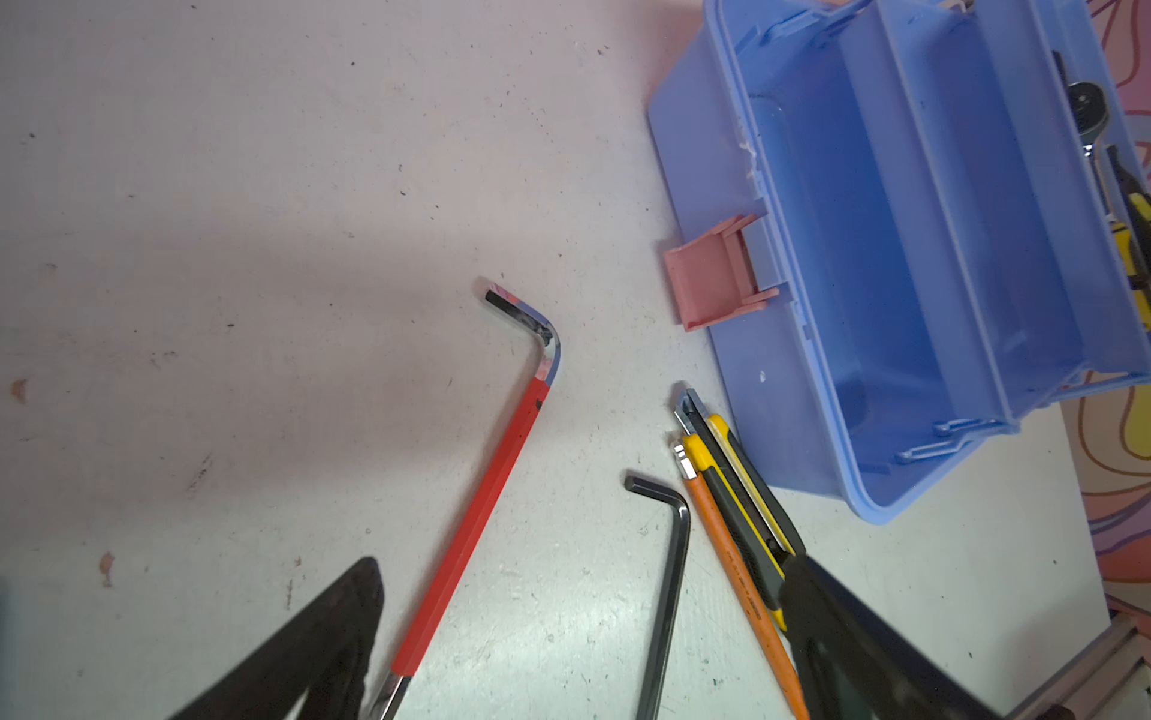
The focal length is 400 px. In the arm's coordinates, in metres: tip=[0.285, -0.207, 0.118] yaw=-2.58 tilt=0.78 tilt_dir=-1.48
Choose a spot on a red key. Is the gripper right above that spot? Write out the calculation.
Red key: pixel (474, 518)
Going straight down, the gripper lands at: (485, 517)
Gap right in the image ~ -0.004 m
Gap up in the image ~ 0.000 m
Image right, in the arm's axes = (cos(yaw), sin(yaw)) = (cos(-2.58), sin(-2.58)) = (-0.846, -0.533)
Image up, in the arm's axes = (-sin(yaw), cos(yaw)) = (0.533, -0.846)
Move = gap right * image right + gap up * image up = -0.004 * (-0.846, -0.533) + 0.000 * (0.533, -0.846) = (0.003, 0.002) m
New position = tip + move = (0.285, -0.207) + (0.003, 0.002) = (0.288, -0.205) m
Distance to move = sqrt(0.003**2 + 0.002**2) = 0.004 m
Lined up (within 0.02 m)? 0.004 < 0.02, so yes
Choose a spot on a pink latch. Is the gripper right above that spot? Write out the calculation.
Pink latch: pixel (709, 287)
Going straight down, the gripper lands at: (485, 517)
Gap right in the image ~ 0.121 m
Gap up in the image ~ 0.115 m
Image right, in the arm's axes = (cos(yaw), sin(yaw)) = (cos(-2.58), sin(-2.58)) = (-0.846, -0.533)
Image up, in the arm's axes = (-sin(yaw), cos(yaw)) = (0.533, -0.846)
Move = gap right * image right + gap up * image up = 0.121 * (-0.846, -0.533) + 0.115 * (0.533, -0.846) = (-0.041, -0.162) m
New position = tip + move = (0.285, -0.207) + (-0.041, -0.162) = (0.244, -0.369) m
Distance to move = sqrt((-0.041)**2 + (-0.162)**2) = 0.167 m
Lined up (within 0.02 m)? 0.167 >= 0.02, so no
